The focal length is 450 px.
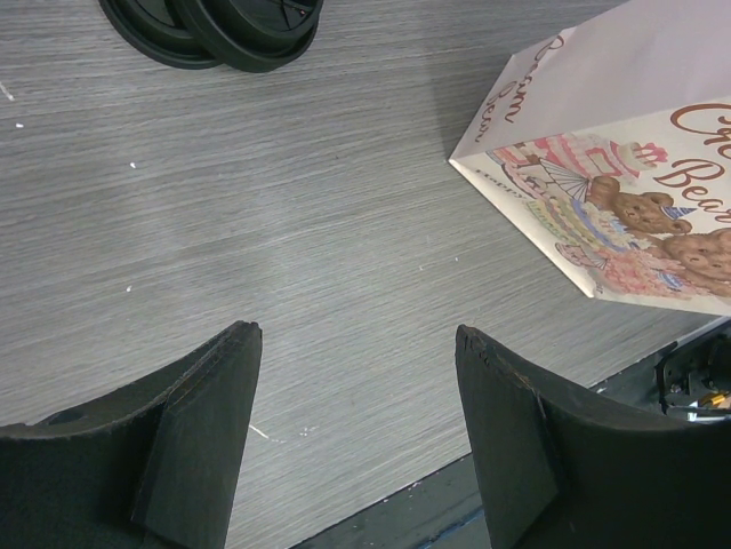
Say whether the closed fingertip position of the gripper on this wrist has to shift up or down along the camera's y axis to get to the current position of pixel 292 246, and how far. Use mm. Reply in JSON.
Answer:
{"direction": "up", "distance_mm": 39}

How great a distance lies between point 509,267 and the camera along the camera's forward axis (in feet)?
1.29

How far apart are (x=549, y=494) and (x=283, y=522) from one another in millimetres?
305

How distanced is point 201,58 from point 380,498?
0.34m

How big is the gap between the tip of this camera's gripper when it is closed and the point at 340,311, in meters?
0.18

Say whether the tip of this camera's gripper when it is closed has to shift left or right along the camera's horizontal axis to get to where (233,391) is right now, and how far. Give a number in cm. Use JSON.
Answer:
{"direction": "left", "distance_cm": 3.2}

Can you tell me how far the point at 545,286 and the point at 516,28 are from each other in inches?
8.79

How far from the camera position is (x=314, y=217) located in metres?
0.31

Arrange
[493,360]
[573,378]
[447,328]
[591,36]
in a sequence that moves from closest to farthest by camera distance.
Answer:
[493,360] → [591,36] → [447,328] → [573,378]

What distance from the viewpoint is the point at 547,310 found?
0.42m

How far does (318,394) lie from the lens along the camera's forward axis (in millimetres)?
329

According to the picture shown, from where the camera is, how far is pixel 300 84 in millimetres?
298

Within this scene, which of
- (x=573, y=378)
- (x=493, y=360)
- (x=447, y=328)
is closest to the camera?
(x=493, y=360)

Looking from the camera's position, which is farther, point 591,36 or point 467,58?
point 467,58

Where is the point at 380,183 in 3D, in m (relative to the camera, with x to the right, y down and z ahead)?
(0.011, -0.069, 0.331)

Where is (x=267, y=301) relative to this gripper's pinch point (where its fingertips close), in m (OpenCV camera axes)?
(-0.064, -0.002, 0.156)

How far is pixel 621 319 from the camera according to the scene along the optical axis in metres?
0.47

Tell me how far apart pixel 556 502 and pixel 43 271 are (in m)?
0.28

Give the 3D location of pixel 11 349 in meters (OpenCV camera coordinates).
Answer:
(-0.197, 0.040, 0.246)

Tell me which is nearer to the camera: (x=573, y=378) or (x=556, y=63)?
(x=556, y=63)

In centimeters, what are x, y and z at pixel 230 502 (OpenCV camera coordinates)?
(-3.6, 6.0, 11.9)

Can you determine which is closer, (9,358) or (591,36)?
(9,358)

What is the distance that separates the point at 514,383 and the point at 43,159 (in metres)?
0.27

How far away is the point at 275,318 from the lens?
1.013ft

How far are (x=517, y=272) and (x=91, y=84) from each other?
0.34m

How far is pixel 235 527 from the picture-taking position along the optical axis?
0.31 meters

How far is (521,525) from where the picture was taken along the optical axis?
90 mm
